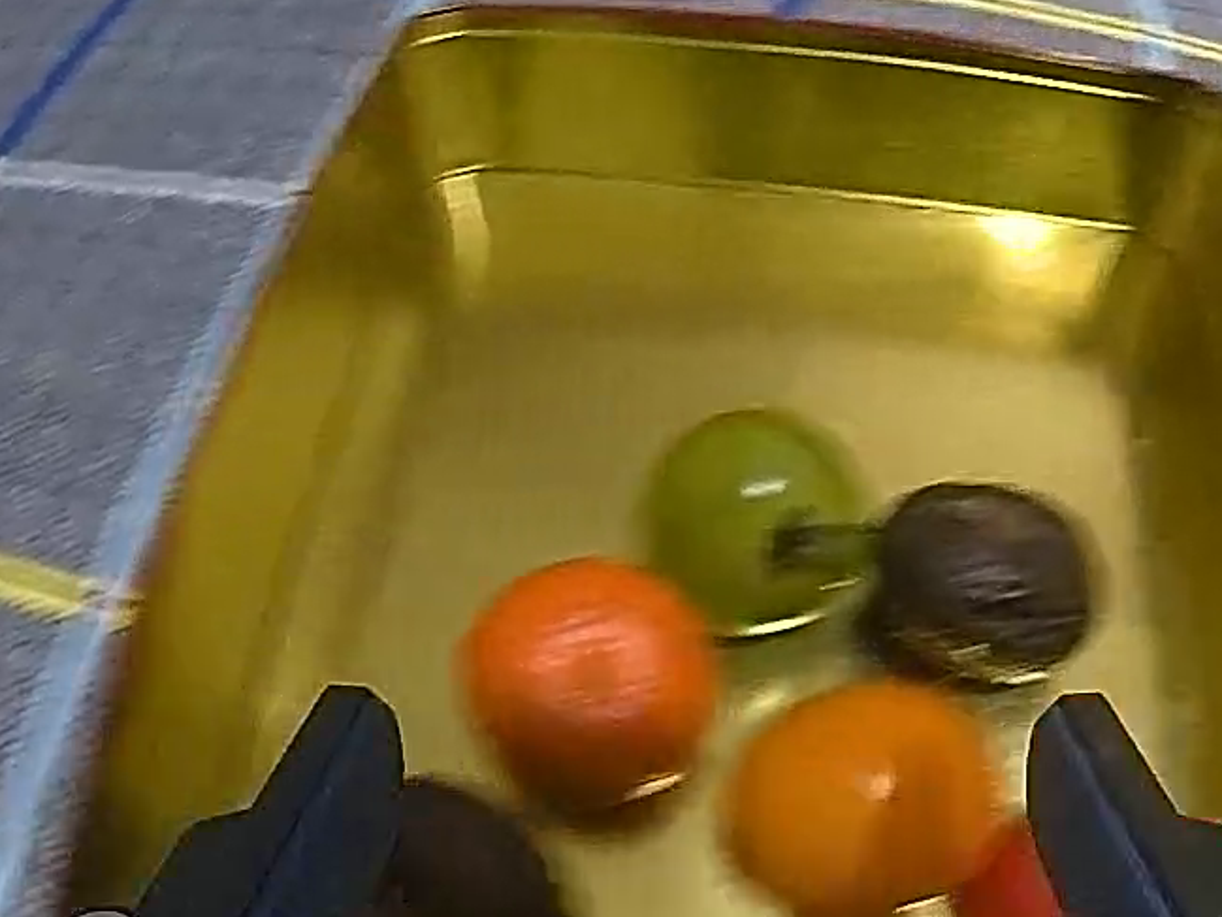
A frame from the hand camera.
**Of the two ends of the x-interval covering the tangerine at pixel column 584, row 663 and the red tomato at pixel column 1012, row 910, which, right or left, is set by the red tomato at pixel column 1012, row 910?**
Right

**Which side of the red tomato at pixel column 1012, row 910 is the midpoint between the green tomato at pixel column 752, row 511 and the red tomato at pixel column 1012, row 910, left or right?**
Left

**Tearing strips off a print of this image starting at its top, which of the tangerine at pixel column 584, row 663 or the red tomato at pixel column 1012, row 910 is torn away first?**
The tangerine

